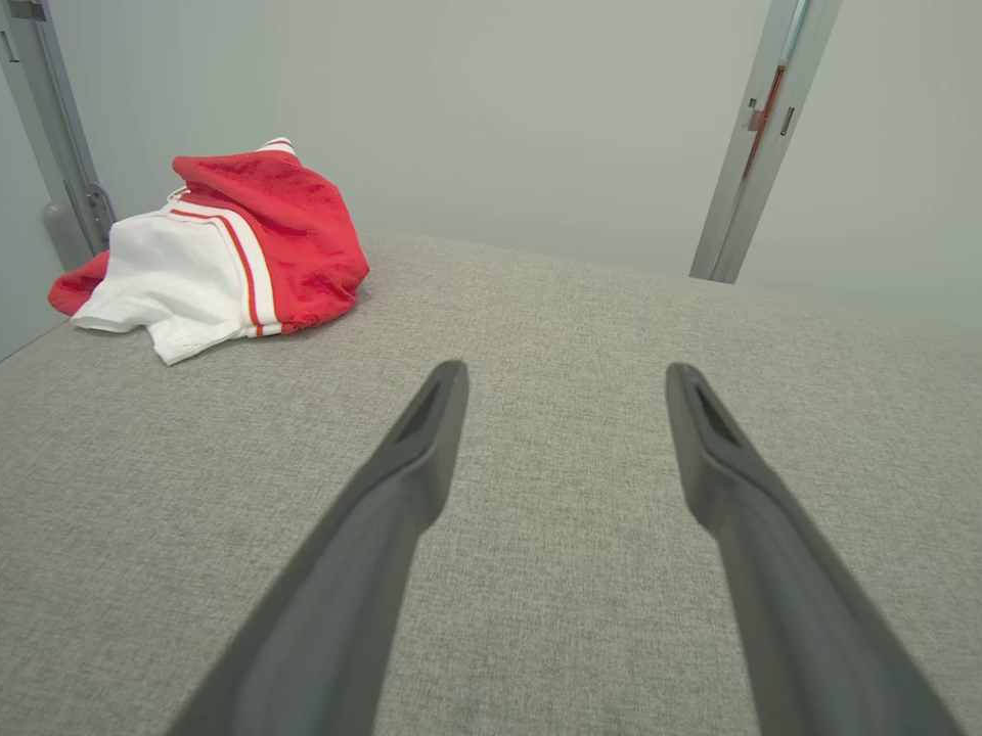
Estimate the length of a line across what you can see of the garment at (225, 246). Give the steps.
Actual span ~ 21.6 cm
Edges: (51, 293), (347, 214)
Span in the image = sqrt((347 - 51)**2 + (293 - 214)**2) = 306 px
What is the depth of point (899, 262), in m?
0.731
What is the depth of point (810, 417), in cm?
29.4
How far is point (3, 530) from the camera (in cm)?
18.6
